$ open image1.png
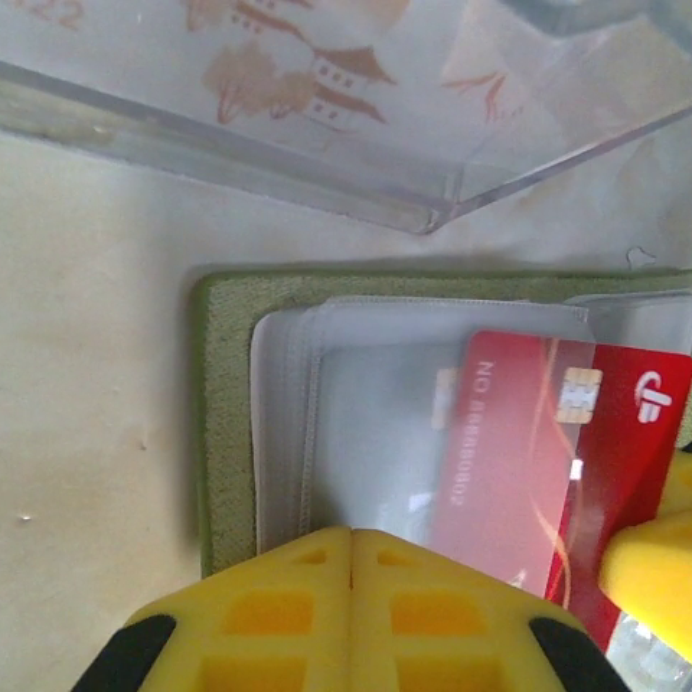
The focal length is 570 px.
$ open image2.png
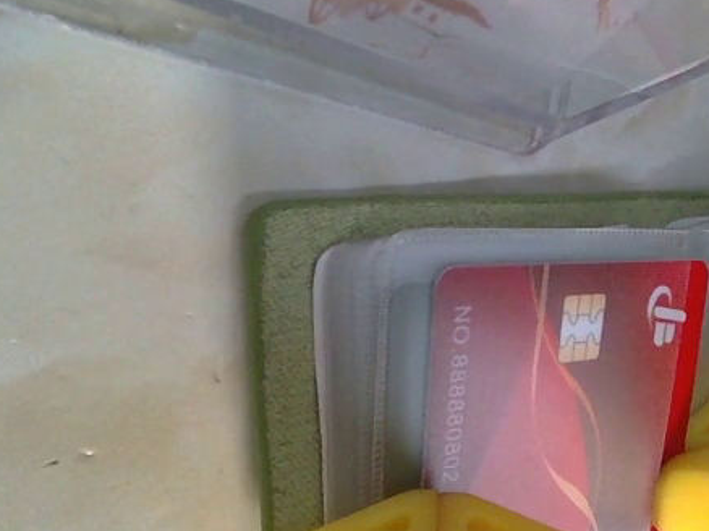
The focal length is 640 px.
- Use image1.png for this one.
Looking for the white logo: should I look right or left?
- right
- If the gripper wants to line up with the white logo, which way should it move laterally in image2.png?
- right
